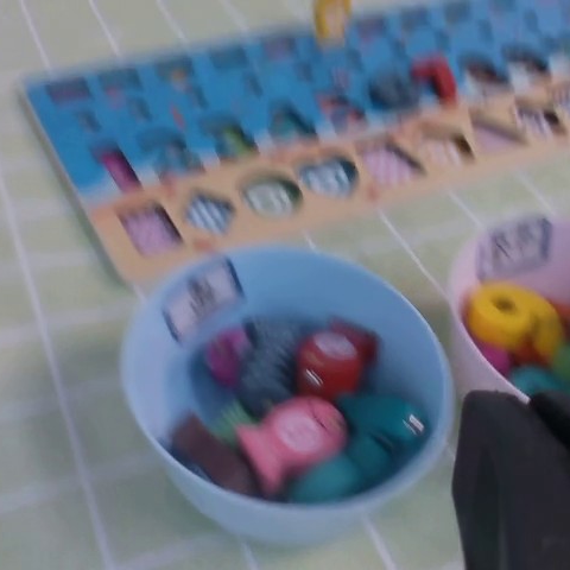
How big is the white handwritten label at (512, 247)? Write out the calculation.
Actual size ≈ 3.8 cm
Edges: (477, 258), (551, 236)
Size in pixels = √((551 − 477)² + (258 − 236)²) = 77 px
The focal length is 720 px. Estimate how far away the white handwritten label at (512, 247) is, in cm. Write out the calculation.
Distance = focal length × actual size ÷ size in pixels = 720 × 3.8 ÷ 77 = 35.5 cm
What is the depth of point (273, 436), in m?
0.276
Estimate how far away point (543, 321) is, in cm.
32.5
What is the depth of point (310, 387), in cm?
29.5
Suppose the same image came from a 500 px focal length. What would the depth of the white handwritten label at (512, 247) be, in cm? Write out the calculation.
Distance = focal length × actual size ÷ size in pixels = 500 × 3.8 ÷ 77 = 24.7 cm
